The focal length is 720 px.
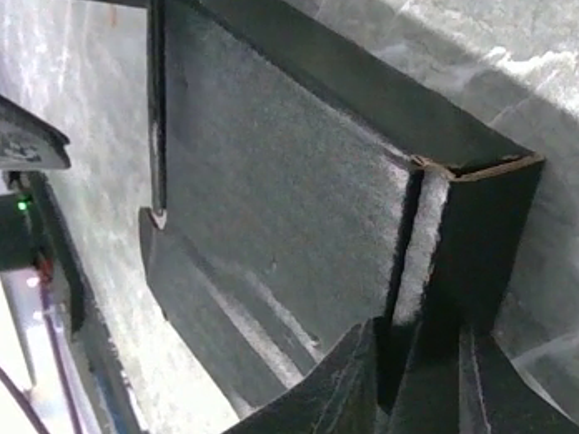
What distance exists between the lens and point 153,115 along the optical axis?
0.224 metres

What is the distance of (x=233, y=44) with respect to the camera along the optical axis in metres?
0.173

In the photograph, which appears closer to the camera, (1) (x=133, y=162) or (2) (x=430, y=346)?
(2) (x=430, y=346)

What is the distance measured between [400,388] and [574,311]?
0.037 meters

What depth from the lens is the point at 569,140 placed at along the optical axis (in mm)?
124

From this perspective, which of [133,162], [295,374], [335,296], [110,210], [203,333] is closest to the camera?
[335,296]

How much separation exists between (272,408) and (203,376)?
257mm

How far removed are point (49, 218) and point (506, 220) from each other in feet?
1.727

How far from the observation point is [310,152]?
0.500 ft

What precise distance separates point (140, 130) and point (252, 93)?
204 mm

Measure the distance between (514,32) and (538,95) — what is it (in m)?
0.013

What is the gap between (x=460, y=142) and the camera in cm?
13.1

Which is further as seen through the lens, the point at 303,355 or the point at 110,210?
the point at 110,210

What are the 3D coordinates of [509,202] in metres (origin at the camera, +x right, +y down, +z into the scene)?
(0.041, -0.003, 0.131)

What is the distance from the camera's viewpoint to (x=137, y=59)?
35.1 cm

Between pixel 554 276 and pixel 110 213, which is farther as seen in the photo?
pixel 110 213

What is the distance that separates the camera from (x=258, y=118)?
0.557ft

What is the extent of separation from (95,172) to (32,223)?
0.176 metres

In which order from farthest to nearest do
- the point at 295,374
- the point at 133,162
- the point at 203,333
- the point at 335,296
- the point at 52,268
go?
the point at 52,268, the point at 133,162, the point at 203,333, the point at 295,374, the point at 335,296

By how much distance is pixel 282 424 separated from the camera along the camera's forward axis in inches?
3.61

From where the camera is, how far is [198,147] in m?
0.205

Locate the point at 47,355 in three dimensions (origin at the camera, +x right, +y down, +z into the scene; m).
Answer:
(-0.248, 0.147, 0.827)

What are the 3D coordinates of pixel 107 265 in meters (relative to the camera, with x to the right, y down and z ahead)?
(-0.110, 0.031, 0.487)
